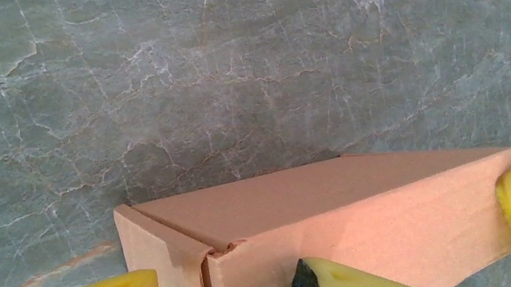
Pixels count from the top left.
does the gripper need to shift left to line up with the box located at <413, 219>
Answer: No.
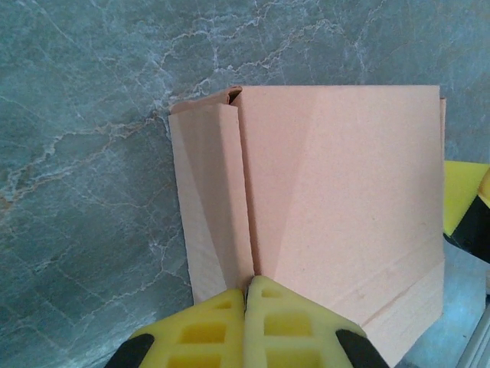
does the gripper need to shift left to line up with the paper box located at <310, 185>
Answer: No.
